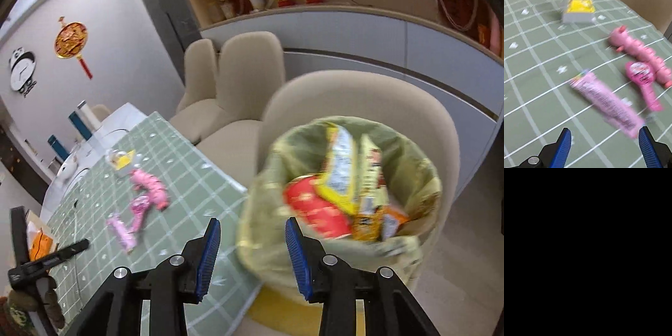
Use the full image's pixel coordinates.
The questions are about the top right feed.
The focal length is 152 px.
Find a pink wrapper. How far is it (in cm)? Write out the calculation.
Pixel: (605, 105)
Endpoints: (600, 111), (615, 95)
Apparent size = sqrt((615 - 600)**2 + (111 - 95)**2) = 22 px
True size ~ 3.1 cm
Distance = focal length * true size / apparent size = 152 * 3.1 / 22 = 21.4 cm
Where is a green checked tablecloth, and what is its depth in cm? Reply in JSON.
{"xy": [506, 85], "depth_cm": 18.6}
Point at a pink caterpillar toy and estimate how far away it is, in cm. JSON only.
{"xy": [637, 50], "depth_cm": 25.7}
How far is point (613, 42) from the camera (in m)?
0.259
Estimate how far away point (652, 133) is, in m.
0.208
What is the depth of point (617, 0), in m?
0.383
